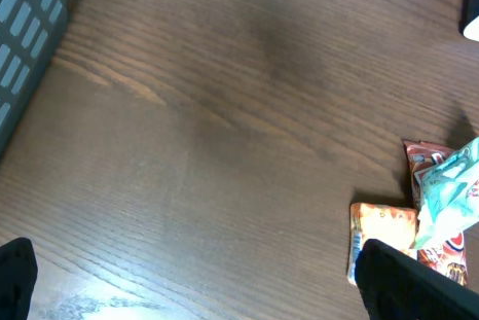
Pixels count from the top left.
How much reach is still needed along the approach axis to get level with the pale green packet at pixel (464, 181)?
The forward offset of the pale green packet at pixel (464, 181) from the gripper's fingertips along the gripper's pointing direction is 17.4 cm.
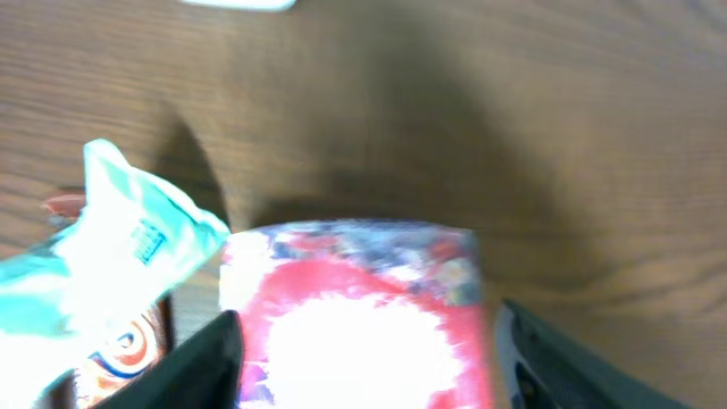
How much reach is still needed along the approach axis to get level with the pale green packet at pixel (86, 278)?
The forward offset of the pale green packet at pixel (86, 278) from the gripper's fingertips along the gripper's pointing direction is 5.9 cm.
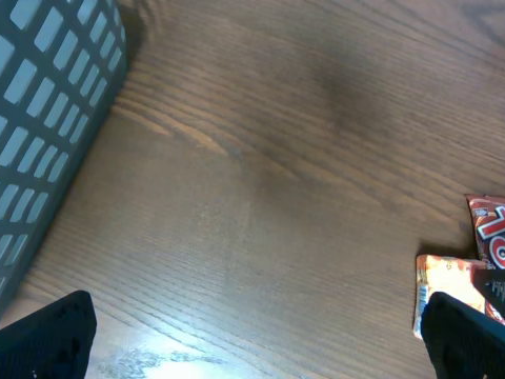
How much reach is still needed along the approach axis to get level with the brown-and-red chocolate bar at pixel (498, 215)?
The forward offset of the brown-and-red chocolate bar at pixel (498, 215) from the gripper's fingertips along the gripper's pointing direction is 22.3 cm.
